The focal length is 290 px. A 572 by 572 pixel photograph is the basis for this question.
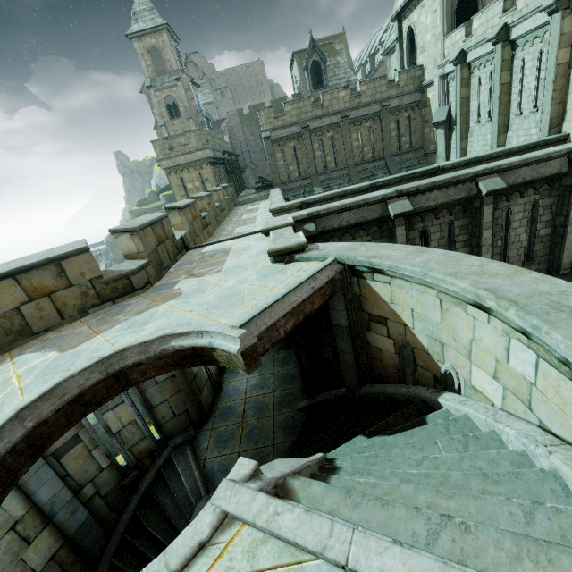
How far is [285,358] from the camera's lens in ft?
34.7

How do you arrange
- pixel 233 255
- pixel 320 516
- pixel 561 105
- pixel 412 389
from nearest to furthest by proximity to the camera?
pixel 320 516
pixel 412 389
pixel 233 255
pixel 561 105

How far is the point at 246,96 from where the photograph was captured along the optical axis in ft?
230

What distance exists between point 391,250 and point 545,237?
1047 centimetres

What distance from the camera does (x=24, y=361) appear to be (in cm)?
498

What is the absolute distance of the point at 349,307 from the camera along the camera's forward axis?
5.91 metres

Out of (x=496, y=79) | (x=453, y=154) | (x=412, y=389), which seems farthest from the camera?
(x=453, y=154)

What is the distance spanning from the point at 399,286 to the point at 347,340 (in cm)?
175

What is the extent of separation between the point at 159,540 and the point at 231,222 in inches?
534

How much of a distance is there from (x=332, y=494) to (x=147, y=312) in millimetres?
4888

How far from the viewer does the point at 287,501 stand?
201cm

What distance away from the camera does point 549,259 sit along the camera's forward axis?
38.4ft

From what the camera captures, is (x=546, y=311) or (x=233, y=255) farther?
(x=233, y=255)

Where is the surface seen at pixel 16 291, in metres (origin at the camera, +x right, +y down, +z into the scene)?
(-5.23, 0.11, 5.55)

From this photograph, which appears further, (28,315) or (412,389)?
(28,315)

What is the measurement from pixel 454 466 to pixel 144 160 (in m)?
90.8

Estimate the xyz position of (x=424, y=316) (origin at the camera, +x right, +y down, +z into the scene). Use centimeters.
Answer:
(232, 52, 481)

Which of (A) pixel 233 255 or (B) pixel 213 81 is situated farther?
(B) pixel 213 81

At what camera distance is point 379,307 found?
5645 millimetres

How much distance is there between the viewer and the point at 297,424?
25.8ft

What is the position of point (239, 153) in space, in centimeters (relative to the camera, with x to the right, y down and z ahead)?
(-702, -1987, 4281)

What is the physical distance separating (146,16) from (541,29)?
45.8 meters

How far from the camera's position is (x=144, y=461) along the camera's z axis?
7.79 meters
